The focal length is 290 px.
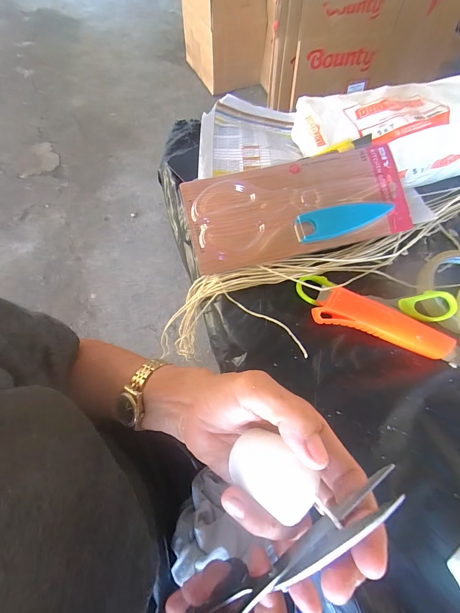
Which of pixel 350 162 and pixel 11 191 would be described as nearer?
pixel 350 162

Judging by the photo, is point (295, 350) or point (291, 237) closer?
point (295, 350)

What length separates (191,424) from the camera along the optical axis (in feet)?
0.650

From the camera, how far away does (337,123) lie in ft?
1.149

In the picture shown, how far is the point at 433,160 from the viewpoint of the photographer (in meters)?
0.346

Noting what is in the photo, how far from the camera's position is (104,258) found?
1176 millimetres

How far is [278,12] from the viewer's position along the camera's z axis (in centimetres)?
105.1

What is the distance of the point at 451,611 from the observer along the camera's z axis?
202mm

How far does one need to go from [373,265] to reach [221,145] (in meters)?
0.239

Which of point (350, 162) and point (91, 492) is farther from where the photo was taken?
point (350, 162)

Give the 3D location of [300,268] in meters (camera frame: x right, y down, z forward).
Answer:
(0.074, -0.040, 0.306)

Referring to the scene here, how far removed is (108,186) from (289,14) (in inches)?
38.45

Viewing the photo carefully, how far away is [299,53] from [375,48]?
33.1 centimetres

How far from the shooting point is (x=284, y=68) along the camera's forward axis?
1.235 metres

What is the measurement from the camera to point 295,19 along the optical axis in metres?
1.084

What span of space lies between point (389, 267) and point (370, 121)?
17.9cm

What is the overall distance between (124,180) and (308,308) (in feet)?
4.378

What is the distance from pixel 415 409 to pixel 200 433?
7.70 inches

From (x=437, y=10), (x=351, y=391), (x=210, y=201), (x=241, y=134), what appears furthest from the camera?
(x=437, y=10)

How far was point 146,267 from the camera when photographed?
3.798 ft

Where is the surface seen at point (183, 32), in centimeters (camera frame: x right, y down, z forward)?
(-26.8, -157.5, 167.1)

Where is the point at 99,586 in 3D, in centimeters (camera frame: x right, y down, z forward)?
(-8.7, 18.6, 19.4)

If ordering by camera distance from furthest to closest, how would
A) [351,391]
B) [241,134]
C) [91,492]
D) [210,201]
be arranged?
1. [241,134]
2. [210,201]
3. [351,391]
4. [91,492]
